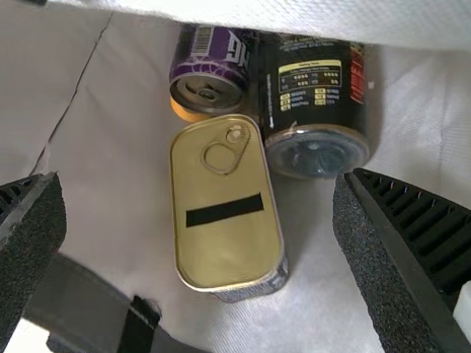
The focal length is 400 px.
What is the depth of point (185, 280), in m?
0.212
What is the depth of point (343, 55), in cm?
23.8
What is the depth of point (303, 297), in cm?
23.9
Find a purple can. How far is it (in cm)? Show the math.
Location: (210, 70)
Endpoints: (172, 66), (247, 73)
Span in pixels = √((247 - 172)² + (73 - 66)²) = 75 px
Real span ≈ 4.9 cm
Distance from the camera = focal length × real span / span in pixels = 400 × 4.9 / 75 = 26.1 cm
